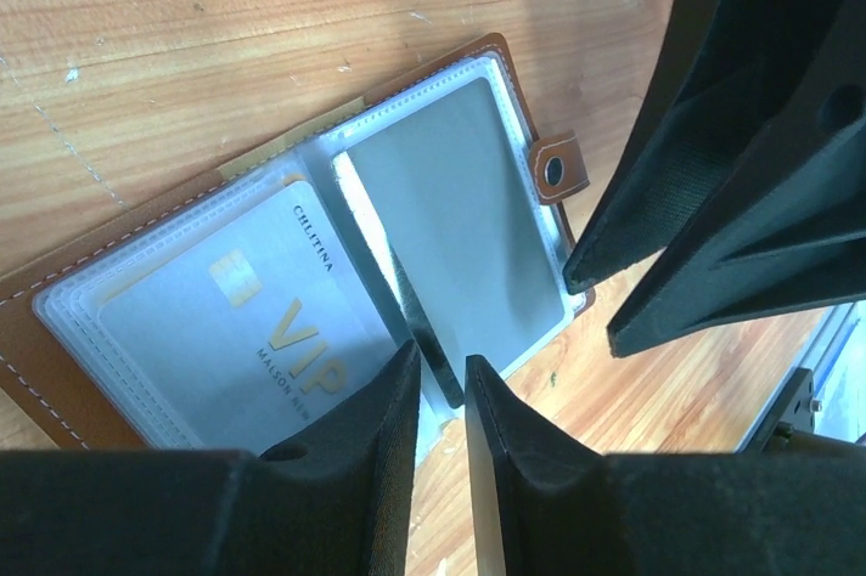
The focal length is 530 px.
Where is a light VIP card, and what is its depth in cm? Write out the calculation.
Pixel: (234, 340)
Edges: (108, 395), (352, 268)
Size in pixels = √((352 - 108)² + (395 - 268)²) = 275 px
True size ≈ 5.9 cm
Depth = focal length × true size / size in pixels = 530 × 5.9 / 275 = 11.4 cm
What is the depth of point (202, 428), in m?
0.111
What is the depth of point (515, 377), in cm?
20.2
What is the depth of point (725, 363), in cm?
34.0
